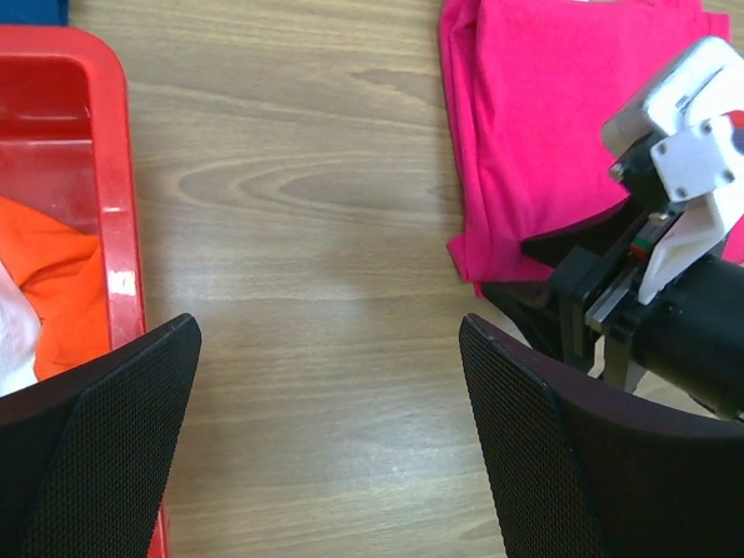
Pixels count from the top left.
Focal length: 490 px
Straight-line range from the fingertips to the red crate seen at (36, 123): 18.6 centimeters.
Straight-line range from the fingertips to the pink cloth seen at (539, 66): 27.0 centimeters.
